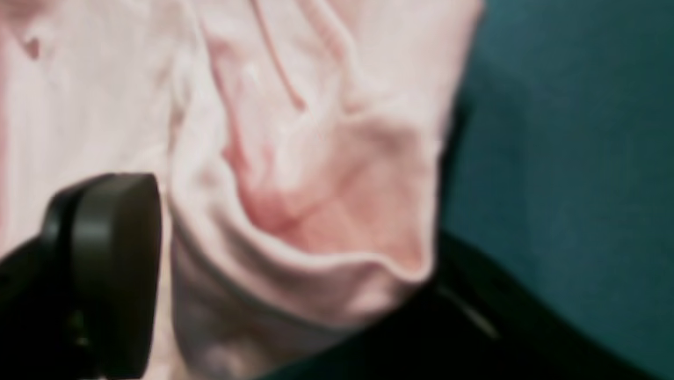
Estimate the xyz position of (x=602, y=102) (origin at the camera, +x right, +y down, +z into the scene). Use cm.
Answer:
(4.4, -1.4, 9.1)

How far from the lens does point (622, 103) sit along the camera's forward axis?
9.0 centimetres

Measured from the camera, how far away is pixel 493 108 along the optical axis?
9.8 centimetres

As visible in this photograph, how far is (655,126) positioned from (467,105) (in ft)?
0.093

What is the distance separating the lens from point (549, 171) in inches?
3.70

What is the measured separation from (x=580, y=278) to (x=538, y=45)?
0.139ft

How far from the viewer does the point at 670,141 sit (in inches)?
3.38

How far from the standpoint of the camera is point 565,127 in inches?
3.69

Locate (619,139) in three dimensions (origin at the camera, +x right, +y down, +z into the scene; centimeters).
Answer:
(4.5, -0.8, 8.9)

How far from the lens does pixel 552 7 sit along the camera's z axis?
0.097 meters

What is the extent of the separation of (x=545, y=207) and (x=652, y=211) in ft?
0.049

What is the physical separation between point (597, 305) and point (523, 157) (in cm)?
2.8

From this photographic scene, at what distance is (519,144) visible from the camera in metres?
0.097

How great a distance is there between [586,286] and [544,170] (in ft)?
0.070

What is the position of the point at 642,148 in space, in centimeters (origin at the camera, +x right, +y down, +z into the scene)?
(4.8, -0.6, 8.7)

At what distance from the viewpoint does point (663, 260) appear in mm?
84

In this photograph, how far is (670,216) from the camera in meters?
0.085
